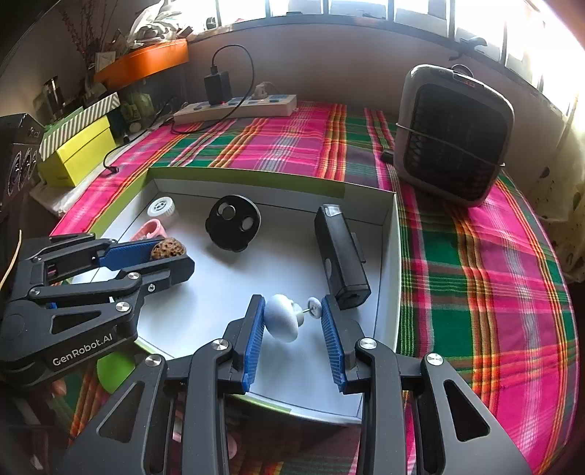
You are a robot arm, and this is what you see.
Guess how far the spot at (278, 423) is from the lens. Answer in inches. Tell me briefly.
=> The spot at (278, 423) sits 3.3 in from the camera.
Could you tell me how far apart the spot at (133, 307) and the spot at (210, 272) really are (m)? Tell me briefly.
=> The spot at (210, 272) lies at a distance from the spot at (133, 307) of about 0.073 m.
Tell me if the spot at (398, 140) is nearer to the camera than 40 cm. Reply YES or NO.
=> YES
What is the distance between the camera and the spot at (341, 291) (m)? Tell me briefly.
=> The spot at (341, 291) sits 0.117 m from the camera.
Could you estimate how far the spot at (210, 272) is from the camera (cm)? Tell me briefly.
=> The distance from the camera to the spot at (210, 272) is 15.5 cm.
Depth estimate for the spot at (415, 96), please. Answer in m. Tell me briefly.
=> Looking through the camera, the spot at (415, 96) is about 0.146 m away.
